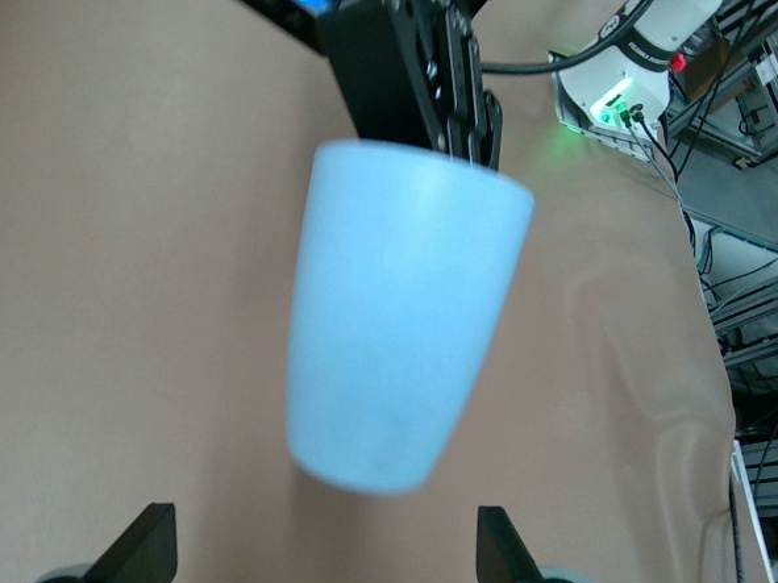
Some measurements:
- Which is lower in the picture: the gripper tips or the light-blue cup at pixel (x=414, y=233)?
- The gripper tips.
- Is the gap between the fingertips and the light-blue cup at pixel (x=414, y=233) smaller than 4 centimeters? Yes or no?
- No.
